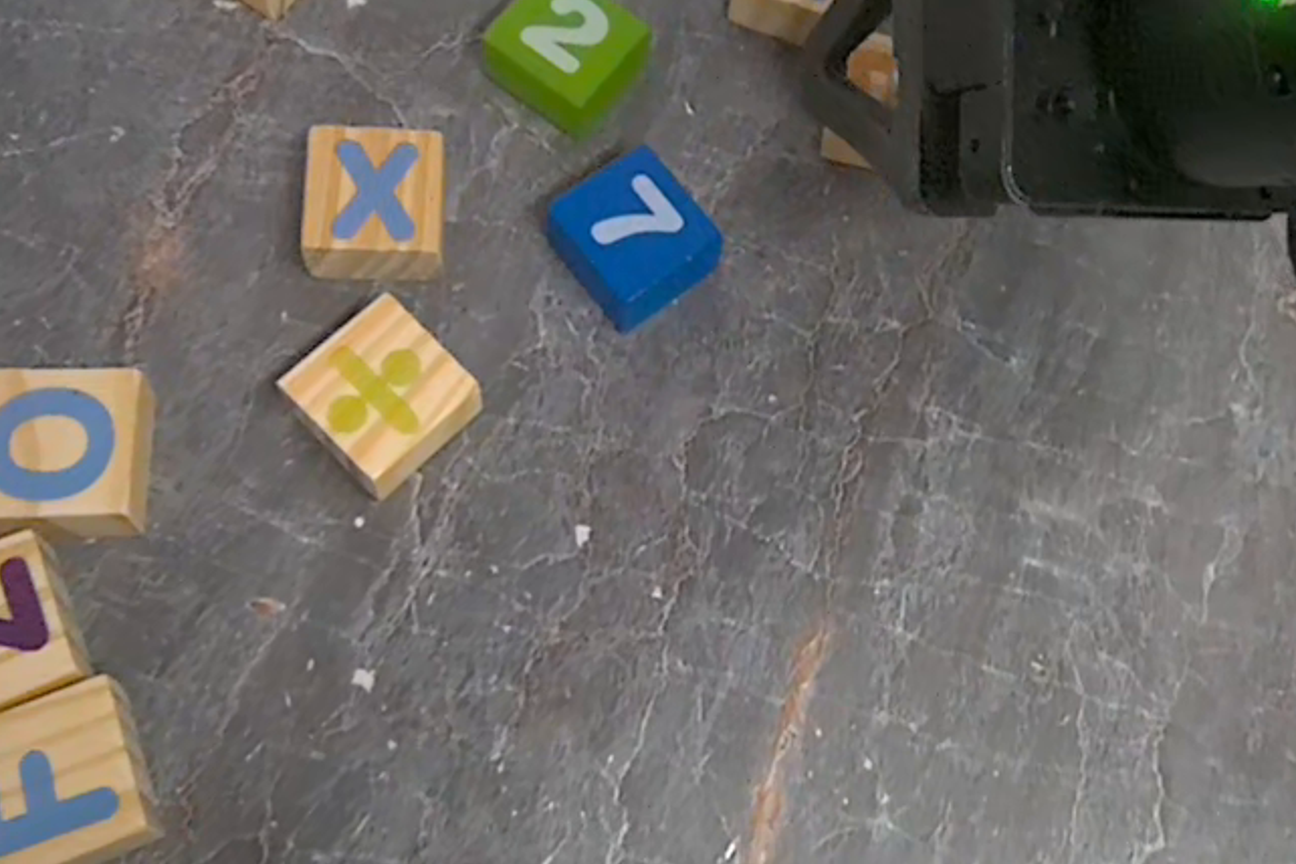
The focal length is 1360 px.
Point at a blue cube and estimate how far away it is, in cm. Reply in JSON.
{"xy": [636, 241], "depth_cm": 31.4}
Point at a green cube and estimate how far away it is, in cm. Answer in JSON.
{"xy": [556, 47], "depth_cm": 32.8}
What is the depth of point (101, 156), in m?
0.311
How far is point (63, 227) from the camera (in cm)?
30.3
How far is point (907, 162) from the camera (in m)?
0.270
